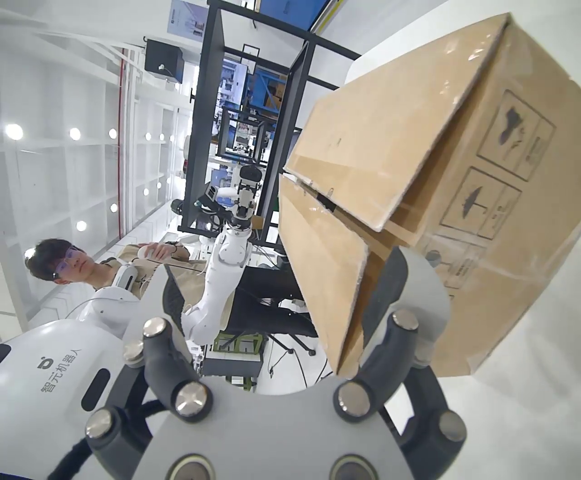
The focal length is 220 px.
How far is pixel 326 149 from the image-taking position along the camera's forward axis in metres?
0.240

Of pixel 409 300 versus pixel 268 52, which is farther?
pixel 268 52

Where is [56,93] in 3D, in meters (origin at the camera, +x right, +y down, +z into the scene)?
(-3.391, -2.256, 2.876)

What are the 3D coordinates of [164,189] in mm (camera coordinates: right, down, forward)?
(-3143, -1386, 5660)

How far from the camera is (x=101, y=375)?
12.77 inches

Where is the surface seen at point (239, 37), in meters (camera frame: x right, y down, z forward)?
(-0.689, -3.187, 3.138)

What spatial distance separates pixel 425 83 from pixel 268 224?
805mm

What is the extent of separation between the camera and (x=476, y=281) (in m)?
0.149

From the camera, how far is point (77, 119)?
134.94 inches

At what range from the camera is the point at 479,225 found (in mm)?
129

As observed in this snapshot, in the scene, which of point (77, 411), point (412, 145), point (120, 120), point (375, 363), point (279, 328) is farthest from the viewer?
point (120, 120)

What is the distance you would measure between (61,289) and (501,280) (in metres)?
5.223

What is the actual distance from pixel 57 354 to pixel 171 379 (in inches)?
16.56

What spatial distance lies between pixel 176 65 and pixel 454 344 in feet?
14.343

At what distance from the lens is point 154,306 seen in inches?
3.57

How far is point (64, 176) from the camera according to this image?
3454 millimetres

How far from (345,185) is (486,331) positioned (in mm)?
176

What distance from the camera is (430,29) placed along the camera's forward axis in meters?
0.322

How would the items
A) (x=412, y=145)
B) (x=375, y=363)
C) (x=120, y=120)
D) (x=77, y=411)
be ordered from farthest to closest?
1. (x=120, y=120)
2. (x=77, y=411)
3. (x=412, y=145)
4. (x=375, y=363)

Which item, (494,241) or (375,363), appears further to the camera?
(494,241)

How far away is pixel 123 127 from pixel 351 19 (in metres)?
4.463

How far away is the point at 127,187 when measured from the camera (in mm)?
4638

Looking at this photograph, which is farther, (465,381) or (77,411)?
(77,411)
